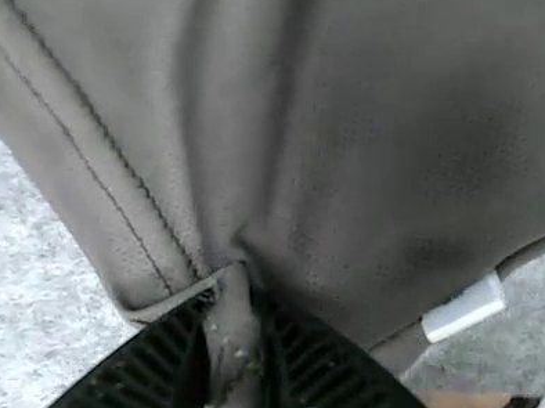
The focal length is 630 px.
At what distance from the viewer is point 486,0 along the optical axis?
4.77 inches

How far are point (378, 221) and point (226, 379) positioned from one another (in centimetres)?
4.7

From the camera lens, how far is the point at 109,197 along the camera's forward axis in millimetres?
133

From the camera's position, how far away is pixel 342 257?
5.54 inches

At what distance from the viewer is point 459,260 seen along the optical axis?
0.472 feet

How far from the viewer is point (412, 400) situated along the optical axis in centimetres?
9.4

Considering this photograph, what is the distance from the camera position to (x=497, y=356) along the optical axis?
17.9 cm

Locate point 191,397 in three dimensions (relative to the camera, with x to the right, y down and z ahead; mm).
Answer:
(-14, 33, 109)

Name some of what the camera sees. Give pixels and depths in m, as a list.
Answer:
- white tag (462, 309): 0.147 m

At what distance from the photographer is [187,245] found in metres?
0.14

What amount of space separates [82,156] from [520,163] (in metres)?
0.09

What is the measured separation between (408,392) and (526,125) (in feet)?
0.22

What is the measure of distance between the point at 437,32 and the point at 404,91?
13 mm

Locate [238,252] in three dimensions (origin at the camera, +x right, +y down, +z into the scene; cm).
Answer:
(-0.8, 1.1, 14.0)

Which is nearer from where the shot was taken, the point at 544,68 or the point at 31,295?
the point at 544,68

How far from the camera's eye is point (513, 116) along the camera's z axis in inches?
5.21

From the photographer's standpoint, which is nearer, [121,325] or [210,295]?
[210,295]
